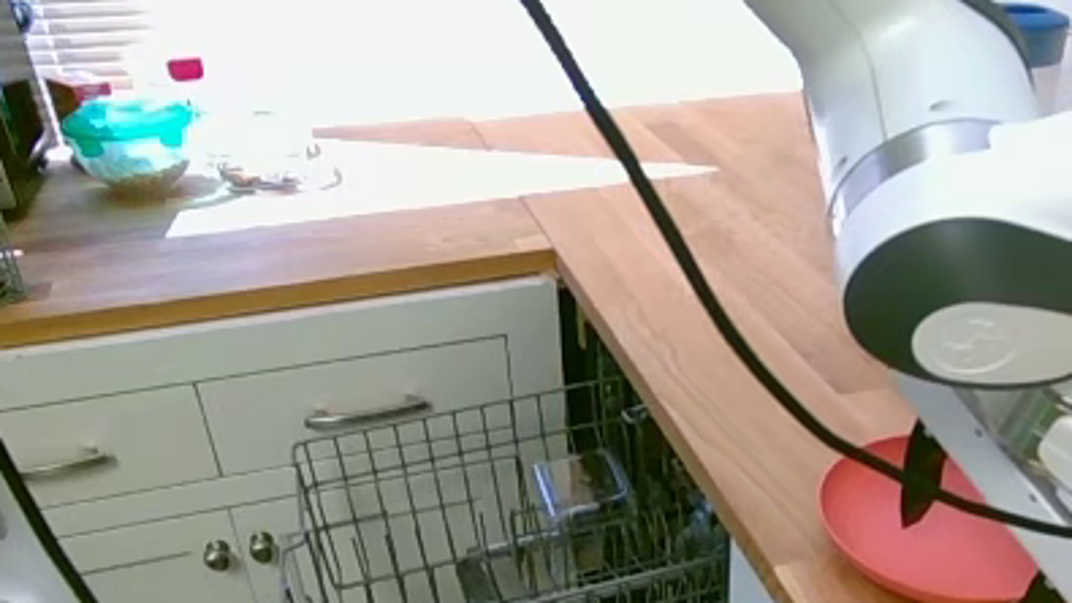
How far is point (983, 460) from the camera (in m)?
0.56
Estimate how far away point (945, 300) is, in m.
0.38
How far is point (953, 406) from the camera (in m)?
0.57
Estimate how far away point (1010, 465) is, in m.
0.54
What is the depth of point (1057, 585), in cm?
55.0
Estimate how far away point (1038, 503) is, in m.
0.53
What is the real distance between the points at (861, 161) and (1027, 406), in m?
0.14
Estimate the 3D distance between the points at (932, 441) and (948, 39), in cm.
24.4
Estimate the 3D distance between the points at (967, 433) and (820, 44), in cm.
22.4
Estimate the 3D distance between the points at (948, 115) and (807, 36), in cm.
7.4
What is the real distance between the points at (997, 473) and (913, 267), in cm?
20.5
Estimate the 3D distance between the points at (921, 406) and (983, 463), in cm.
5.3
